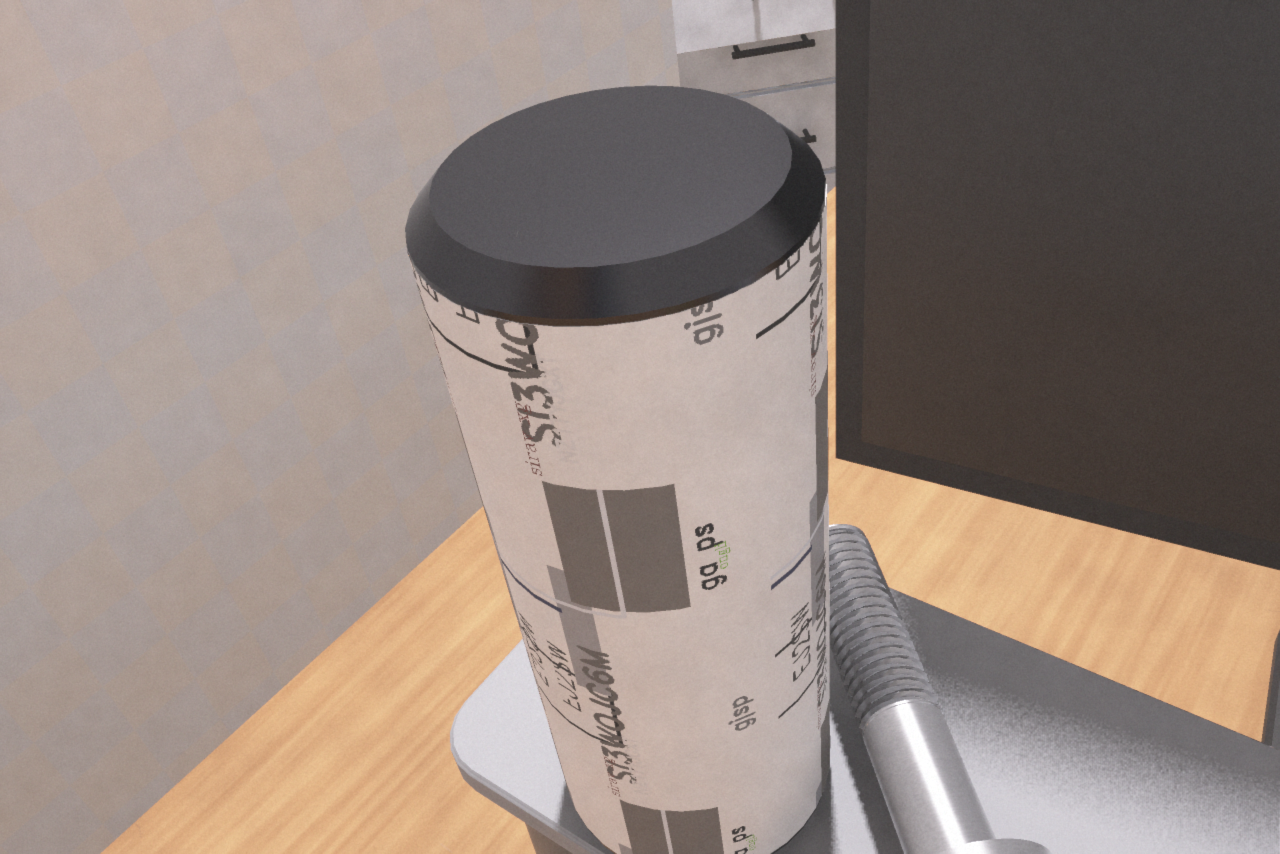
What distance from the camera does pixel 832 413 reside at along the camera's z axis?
1.785 feet

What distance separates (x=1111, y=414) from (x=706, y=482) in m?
0.211

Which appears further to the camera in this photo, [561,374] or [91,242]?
[91,242]

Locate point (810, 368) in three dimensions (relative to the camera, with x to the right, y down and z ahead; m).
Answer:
(0.022, -0.007, 0.141)

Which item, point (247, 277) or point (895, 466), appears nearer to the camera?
point (895, 466)

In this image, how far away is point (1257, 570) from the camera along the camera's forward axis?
444 mm

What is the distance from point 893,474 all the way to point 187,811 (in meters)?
0.325

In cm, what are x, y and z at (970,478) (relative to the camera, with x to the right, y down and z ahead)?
(10.4, 1.6, 34.9)

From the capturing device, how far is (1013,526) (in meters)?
0.476

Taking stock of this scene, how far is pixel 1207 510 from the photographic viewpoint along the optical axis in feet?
1.031

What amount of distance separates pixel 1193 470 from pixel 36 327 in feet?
1.818

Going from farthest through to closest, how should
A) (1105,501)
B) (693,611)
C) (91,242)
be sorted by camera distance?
1. (91,242)
2. (1105,501)
3. (693,611)

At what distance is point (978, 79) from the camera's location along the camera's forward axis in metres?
0.266

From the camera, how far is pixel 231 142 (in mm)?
642

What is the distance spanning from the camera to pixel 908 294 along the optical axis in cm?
31.5

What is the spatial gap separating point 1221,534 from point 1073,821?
0.148 metres

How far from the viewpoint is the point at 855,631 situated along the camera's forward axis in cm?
21.9
